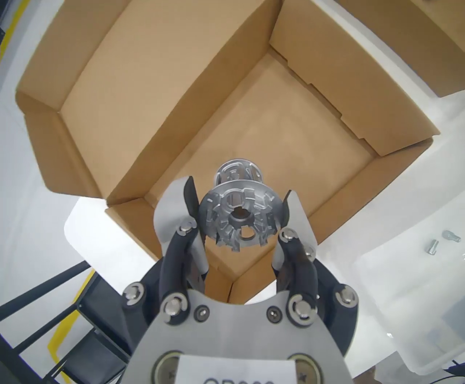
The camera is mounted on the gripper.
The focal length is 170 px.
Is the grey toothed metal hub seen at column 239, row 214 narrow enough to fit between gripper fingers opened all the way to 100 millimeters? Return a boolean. true
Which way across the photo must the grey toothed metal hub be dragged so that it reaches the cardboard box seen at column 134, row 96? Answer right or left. left
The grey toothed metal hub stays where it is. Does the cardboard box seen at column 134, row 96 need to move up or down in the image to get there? down
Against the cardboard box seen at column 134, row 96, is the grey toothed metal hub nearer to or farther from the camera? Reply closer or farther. closer
